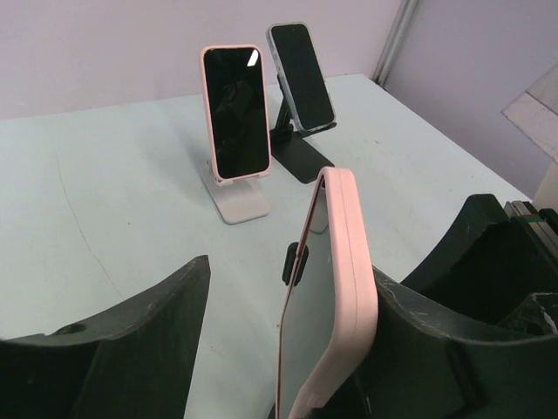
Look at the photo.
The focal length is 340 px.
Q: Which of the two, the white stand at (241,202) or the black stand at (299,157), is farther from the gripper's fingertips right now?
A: the black stand
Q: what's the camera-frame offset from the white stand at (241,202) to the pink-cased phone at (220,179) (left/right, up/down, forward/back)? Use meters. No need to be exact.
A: 0.02 meters to the left / 0.03 meters up / 0.05 meters back
